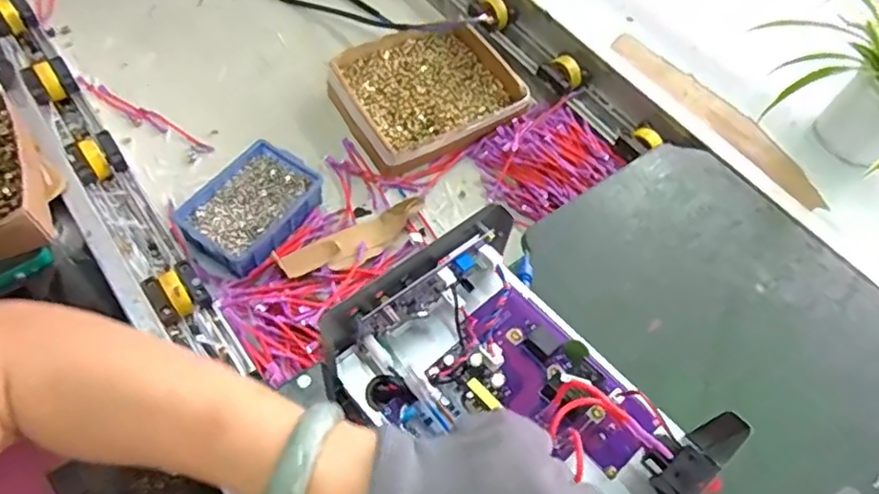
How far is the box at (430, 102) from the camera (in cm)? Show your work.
Endpoints: (349, 129), (499, 54)
Actual size ≈ 22.2 cm
Size in pixels = √((499 − 349)² + (129 − 54)²) = 168 px
Focal length ≈ 620 px
Depth = focal length × actual size ÷ size in pixels = 620 × 22.2 ÷ 168 = 81.9 cm
